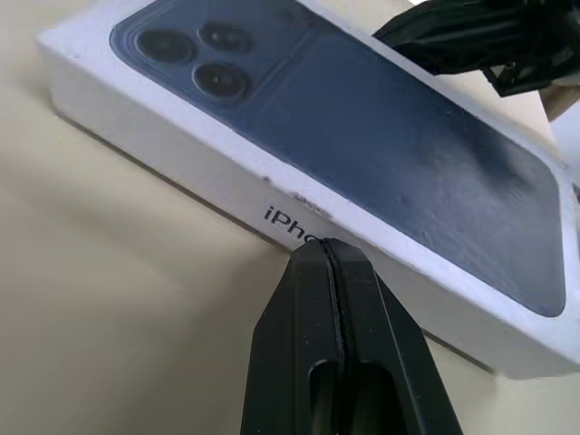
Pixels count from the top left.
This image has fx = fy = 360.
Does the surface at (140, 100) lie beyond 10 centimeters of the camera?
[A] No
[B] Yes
A
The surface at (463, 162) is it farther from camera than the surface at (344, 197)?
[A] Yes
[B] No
A
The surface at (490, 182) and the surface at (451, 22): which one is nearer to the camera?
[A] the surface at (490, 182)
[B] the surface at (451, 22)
A
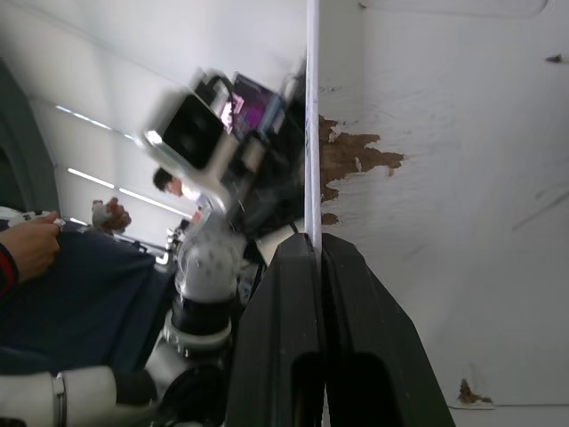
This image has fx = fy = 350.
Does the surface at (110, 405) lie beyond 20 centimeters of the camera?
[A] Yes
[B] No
A
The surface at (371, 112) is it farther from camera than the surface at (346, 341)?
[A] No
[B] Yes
B
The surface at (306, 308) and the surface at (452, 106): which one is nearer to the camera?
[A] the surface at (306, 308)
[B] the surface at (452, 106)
A
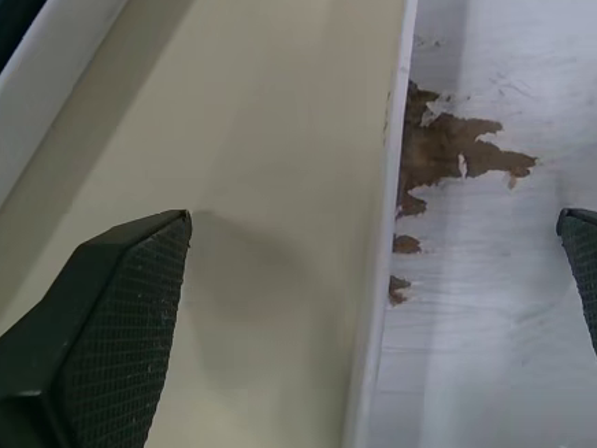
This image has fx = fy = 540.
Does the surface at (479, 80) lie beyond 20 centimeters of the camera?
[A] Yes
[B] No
B
